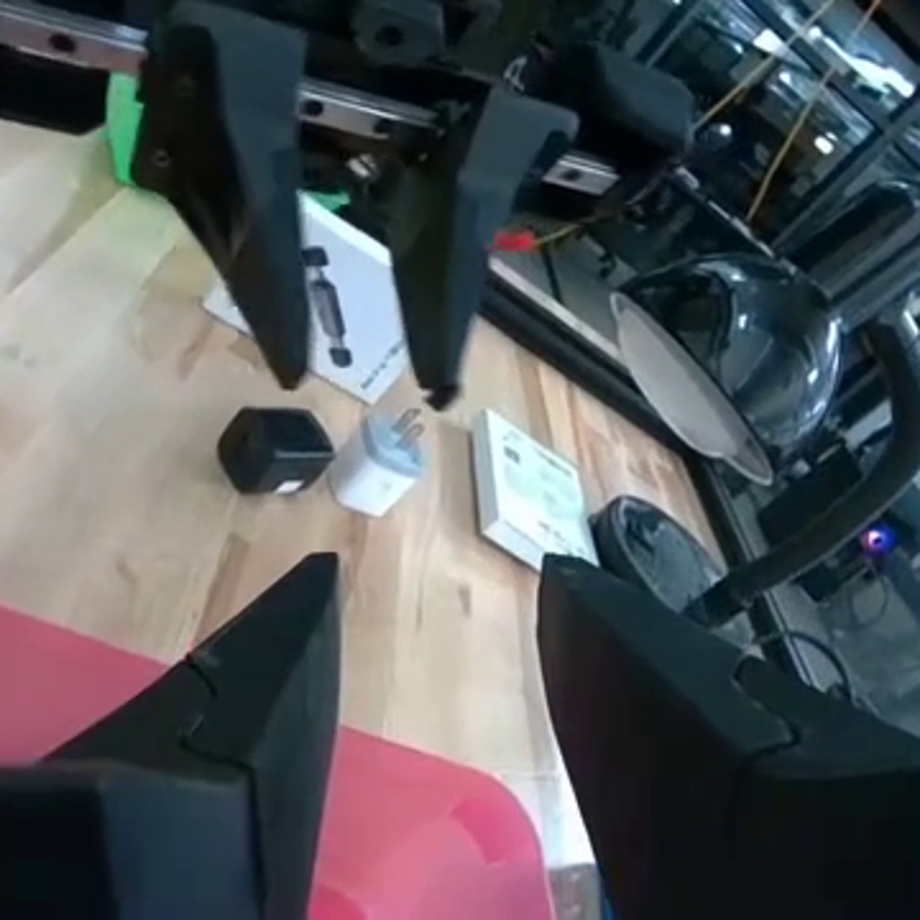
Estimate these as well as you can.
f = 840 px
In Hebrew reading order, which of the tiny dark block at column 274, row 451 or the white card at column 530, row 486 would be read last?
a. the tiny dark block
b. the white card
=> a. the tiny dark block
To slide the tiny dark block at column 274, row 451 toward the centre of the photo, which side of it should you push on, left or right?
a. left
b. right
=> a. left
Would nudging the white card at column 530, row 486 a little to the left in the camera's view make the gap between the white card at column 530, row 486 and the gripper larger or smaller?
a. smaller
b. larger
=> a. smaller
